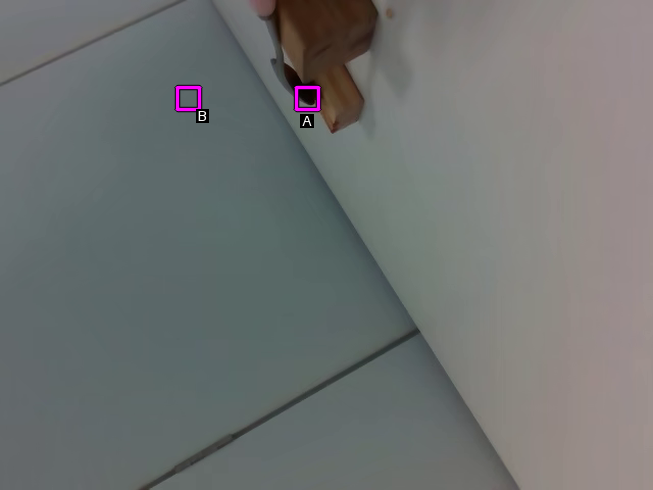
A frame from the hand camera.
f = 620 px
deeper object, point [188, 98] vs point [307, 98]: point [188, 98]
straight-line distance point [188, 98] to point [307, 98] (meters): 0.321
